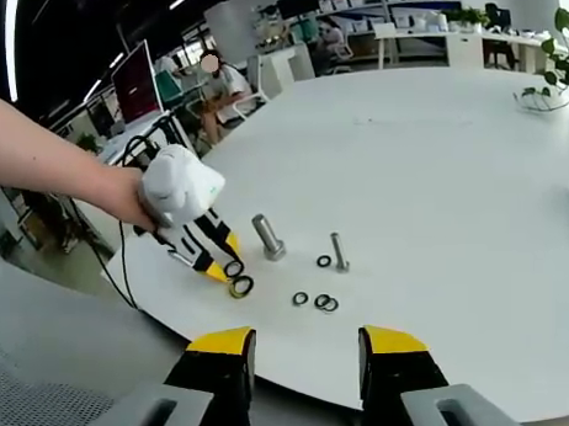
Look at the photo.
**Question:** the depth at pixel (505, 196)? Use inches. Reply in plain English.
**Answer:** The camera is separated from pixel (505, 196) by 11.4 inches.

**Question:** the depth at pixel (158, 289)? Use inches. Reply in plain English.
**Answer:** The camera is separated from pixel (158, 289) by 15.5 inches.

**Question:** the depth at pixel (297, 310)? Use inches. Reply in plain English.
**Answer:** The camera is separated from pixel (297, 310) by 11.3 inches.

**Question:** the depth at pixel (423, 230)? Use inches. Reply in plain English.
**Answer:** The camera is separated from pixel (423, 230) by 12.1 inches.

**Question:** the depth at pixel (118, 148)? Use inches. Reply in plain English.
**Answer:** The camera is separated from pixel (118, 148) by 26.0 inches.

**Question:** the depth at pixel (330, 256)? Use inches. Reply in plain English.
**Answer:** The camera is separated from pixel (330, 256) by 13.1 inches.

